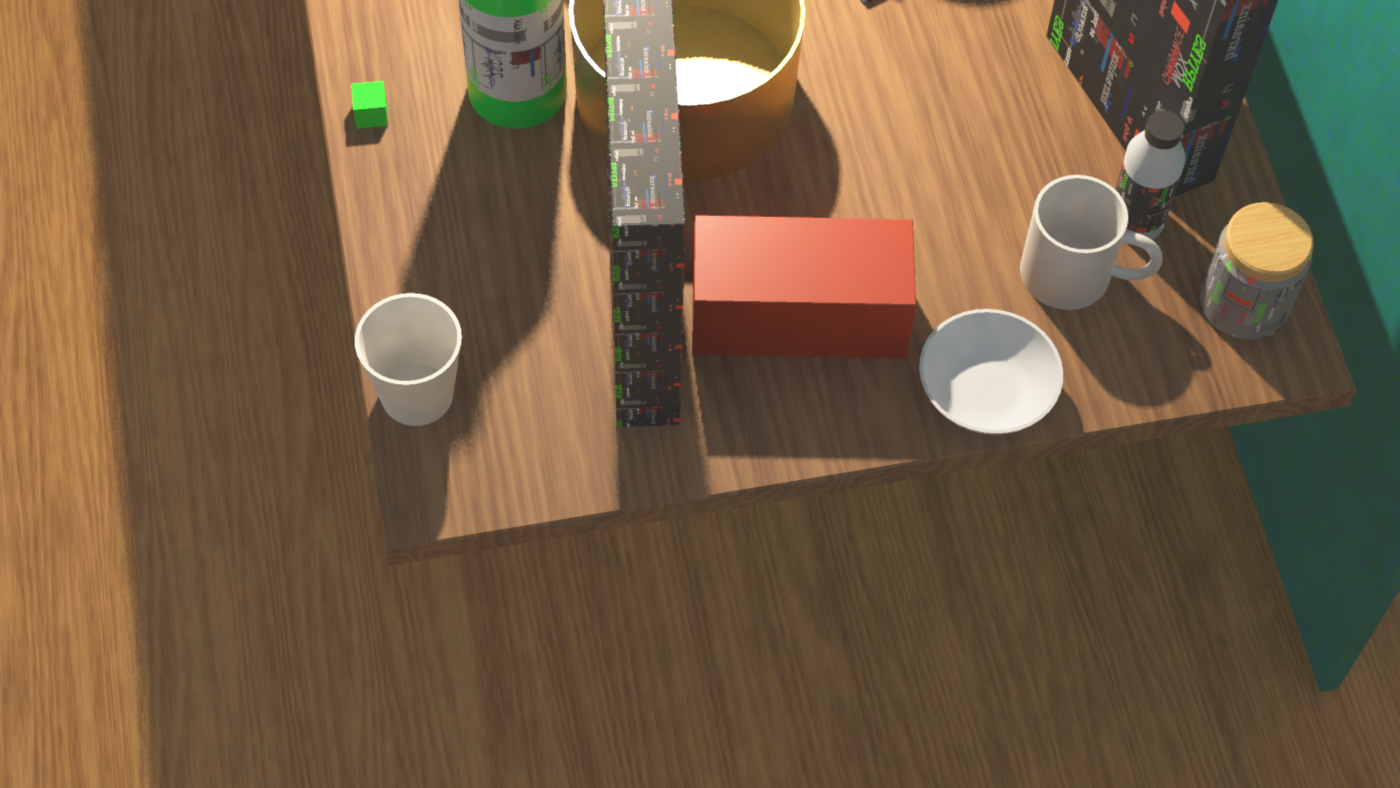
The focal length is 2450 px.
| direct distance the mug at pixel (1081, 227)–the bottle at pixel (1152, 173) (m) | 0.09 |
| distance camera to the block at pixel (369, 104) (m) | 2.13 |
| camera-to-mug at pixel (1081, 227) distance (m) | 2.09 |
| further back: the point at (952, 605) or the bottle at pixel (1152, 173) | point at (952, 605) |
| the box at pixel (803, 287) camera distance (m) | 1.98 |
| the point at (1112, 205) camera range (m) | 2.04 |
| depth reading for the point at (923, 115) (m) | 2.17 |
